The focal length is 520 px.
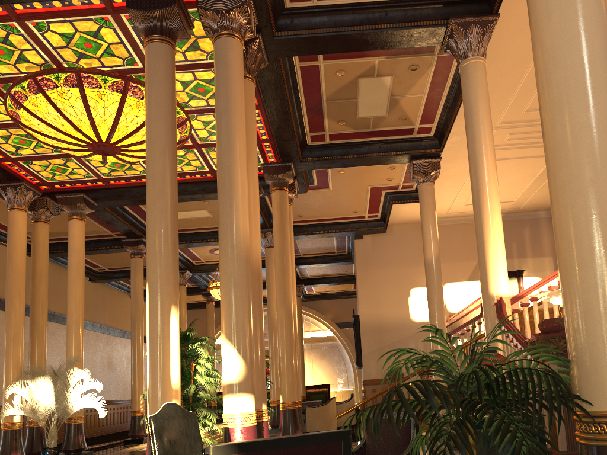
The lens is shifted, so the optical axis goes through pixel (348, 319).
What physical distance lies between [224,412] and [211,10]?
465 cm

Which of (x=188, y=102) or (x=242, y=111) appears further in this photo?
(x=188, y=102)

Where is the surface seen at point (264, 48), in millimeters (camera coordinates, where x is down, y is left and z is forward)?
(-3762, 1163, 7151)

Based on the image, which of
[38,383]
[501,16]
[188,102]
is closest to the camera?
[501,16]

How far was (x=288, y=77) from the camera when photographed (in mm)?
8279

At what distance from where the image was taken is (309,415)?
546 inches

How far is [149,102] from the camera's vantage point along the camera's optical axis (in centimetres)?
602

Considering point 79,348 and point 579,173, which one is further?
point 79,348

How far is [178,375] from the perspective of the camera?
5.72 m

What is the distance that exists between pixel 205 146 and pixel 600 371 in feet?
32.2

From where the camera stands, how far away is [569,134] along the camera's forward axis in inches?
92.0

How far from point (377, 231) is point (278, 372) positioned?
5.32 metres

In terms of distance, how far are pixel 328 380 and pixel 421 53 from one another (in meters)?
20.7

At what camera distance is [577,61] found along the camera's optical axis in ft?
7.69

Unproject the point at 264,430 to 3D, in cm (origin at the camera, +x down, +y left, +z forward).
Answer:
(137, 97, 636)

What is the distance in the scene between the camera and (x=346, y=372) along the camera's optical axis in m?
27.3

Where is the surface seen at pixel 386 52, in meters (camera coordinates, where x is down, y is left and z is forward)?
(-4.13, -0.59, 7.97)

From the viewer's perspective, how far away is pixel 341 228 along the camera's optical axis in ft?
52.2

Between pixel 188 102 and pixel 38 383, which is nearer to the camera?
pixel 188 102

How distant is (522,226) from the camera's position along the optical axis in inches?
654

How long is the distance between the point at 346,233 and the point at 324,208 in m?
1.61

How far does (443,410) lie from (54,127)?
8.09 metres

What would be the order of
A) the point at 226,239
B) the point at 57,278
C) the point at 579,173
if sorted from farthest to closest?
the point at 57,278
the point at 226,239
the point at 579,173
